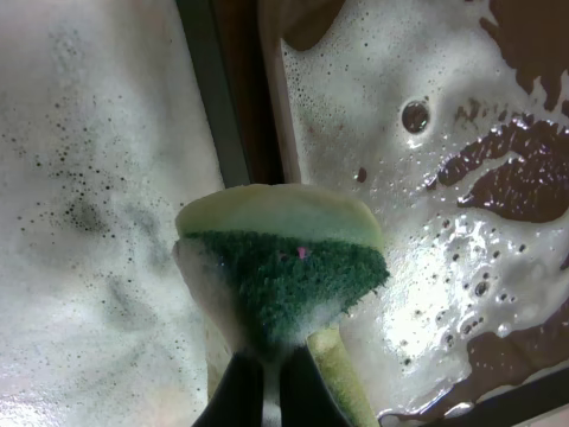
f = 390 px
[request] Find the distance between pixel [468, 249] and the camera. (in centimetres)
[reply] 22.3
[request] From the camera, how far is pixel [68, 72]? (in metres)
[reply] 0.148
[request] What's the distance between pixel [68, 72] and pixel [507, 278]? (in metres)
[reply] 0.256
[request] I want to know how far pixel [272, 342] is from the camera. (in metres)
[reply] 0.086
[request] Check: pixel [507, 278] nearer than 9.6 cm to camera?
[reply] No.
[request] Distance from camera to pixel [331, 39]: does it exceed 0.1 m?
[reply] Yes.
